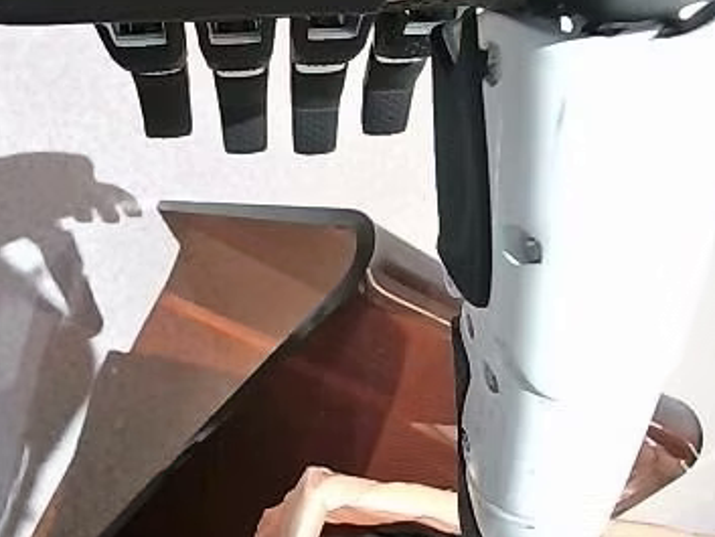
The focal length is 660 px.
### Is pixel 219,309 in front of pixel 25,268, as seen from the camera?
no

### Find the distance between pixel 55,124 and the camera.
Approximately 0.536 m.

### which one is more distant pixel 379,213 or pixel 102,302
Pixel 379,213 is further.

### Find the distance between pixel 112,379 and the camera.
Roughly 0.563 m from the viewpoint.

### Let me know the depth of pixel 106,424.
Estimated at 0.560 m.

